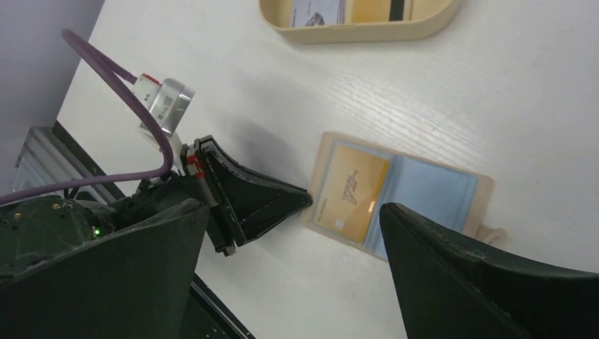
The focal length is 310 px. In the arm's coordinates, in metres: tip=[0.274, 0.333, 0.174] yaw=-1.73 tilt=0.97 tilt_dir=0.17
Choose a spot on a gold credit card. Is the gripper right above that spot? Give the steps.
Gold credit card: pixel (356, 173)
Spot straight below the gripper: (366, 191)
Gap right in the image ~ -0.010 m
Gap up in the image ~ 0.018 m
Image right, in the arm's axes = (cos(yaw), sin(yaw)) = (cos(-1.73), sin(-1.73)) = (-0.159, -0.987)
Image up, in the arm's axes = (-sin(yaw), cos(yaw)) = (0.987, -0.159)
Move = gap right * image right + gap up * image up = -0.010 * (-0.159, -0.987) + 0.018 * (0.987, -0.159) = (0.019, 0.007) m
Target = tip + move = (0.274, 0.333) + (0.019, 0.007) = (0.293, 0.340) m
Length of the move = sqrt(0.019**2 + 0.007**2) = 0.02025 m
Lined up (within 0.02 m)? 0.02025 >= 0.02, so no
